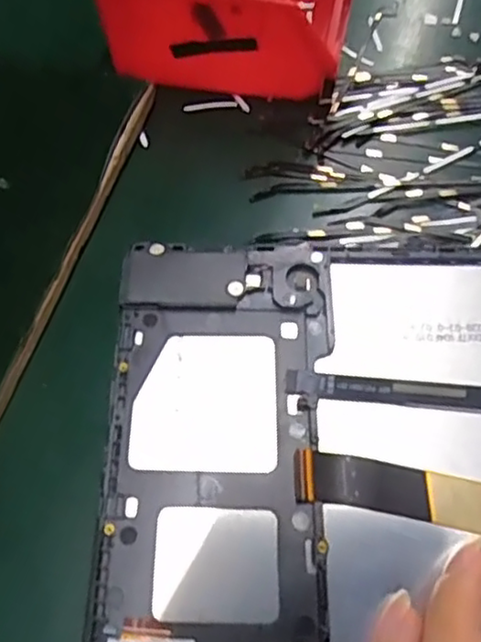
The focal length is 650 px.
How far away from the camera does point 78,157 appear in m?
0.352

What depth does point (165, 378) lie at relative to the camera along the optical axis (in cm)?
19.6

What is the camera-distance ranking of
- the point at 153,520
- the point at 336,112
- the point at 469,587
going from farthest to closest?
1. the point at 336,112
2. the point at 153,520
3. the point at 469,587

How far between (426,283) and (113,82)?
0.824ft

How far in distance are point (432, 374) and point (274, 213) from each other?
17.2 cm

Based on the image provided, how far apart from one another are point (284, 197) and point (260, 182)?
0.055ft

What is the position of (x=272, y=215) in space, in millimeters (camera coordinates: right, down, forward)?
(17, -56, 345)

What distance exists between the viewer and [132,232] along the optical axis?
341mm

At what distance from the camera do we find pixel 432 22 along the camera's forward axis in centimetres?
41.5

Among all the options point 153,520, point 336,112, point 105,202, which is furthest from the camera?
point 336,112

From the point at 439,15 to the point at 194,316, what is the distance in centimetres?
32.0

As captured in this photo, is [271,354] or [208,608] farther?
[271,354]

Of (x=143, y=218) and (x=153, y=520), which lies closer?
(x=153, y=520)

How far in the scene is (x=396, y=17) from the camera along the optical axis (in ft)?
1.398

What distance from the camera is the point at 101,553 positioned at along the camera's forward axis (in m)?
0.173

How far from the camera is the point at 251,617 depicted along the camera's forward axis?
166 millimetres

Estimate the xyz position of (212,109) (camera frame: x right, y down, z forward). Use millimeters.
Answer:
(-17, -126, 385)

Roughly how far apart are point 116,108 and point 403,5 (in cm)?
20.5

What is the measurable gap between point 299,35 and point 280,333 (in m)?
0.200

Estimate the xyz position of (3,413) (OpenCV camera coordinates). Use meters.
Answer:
(-0.106, 0.041, 0.290)

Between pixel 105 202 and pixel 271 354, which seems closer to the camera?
pixel 271 354

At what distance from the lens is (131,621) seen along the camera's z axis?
6.50 inches

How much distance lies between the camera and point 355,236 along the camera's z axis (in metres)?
0.336
